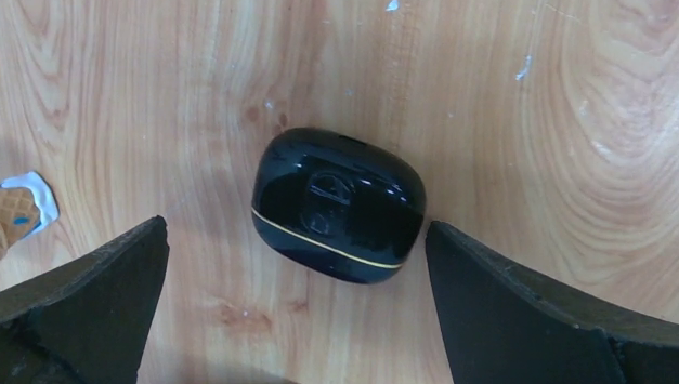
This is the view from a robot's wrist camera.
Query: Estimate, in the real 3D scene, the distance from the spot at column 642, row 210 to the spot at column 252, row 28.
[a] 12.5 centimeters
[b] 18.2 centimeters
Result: a
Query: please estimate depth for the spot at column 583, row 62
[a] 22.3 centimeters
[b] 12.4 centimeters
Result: b
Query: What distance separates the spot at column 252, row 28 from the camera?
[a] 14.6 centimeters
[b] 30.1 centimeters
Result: a
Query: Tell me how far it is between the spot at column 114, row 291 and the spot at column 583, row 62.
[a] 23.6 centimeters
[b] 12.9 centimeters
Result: b
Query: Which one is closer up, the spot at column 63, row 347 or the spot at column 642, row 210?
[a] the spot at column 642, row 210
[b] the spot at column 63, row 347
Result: b
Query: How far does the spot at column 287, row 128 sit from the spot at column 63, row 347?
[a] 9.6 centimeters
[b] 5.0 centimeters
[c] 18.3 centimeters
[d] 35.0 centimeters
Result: a
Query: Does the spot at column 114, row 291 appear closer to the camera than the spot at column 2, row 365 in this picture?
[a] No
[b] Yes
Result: a
